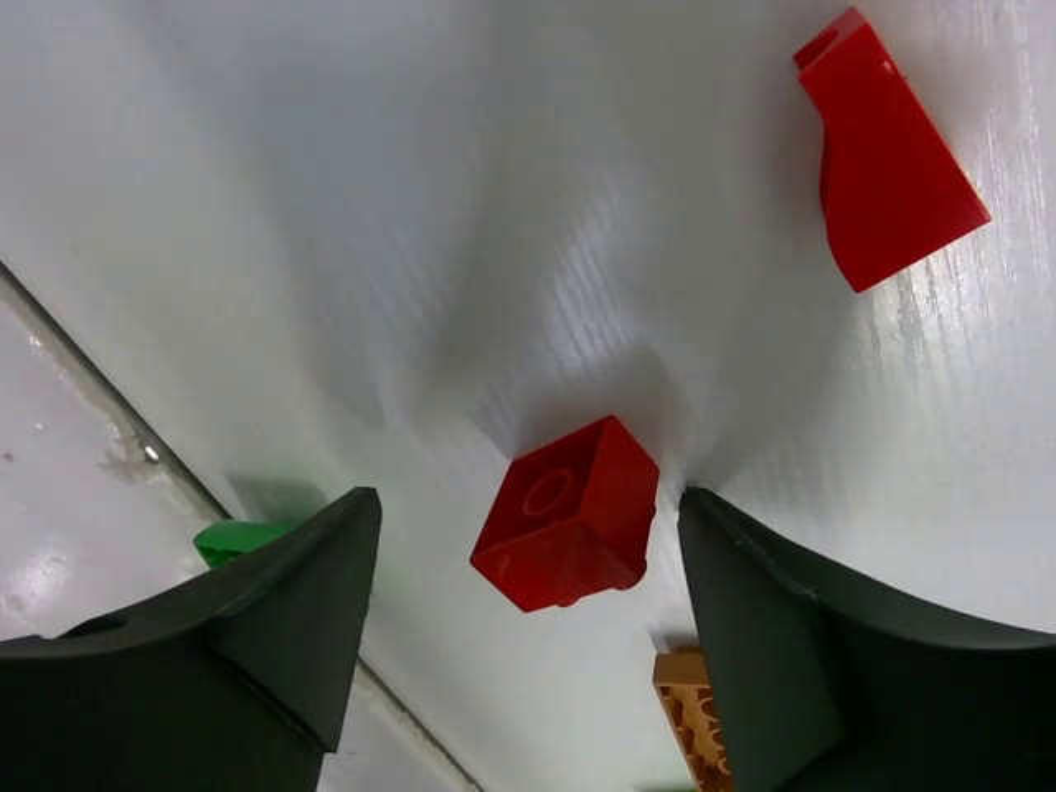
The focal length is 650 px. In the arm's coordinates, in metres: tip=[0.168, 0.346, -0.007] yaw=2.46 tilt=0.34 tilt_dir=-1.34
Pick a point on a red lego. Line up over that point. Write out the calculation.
Red lego: at (570, 518)
Spot straight below the gripper: (527, 498)
Offset right in the image ~ 0.014 m
Offset up in the image ~ 0.016 m (measured in the arm's xy plane; from this camera angle, the point appears below the landing spot)
Image right, in the arm's axes = (cos(yaw), sin(yaw)) = (cos(2.46), sin(2.46)) = (-0.777, 0.630)
Image up, in the arm's axes = (-sin(yaw), cos(yaw)) = (-0.630, -0.777)
Move = offset right * image right + offset up * image up = 0.014 * (-0.777, 0.630) + 0.016 * (-0.630, -0.777) = (-0.021, -0.004) m
Target = tip + move = (0.168, 0.346) + (-0.021, -0.004) = (0.147, 0.342) m
Length of the move = sqrt((-0.021)**2 + (-0.004)**2) = 0.021 m
Lined up before moving (within 0.02 m)? 0.021 >= 0.02, so no
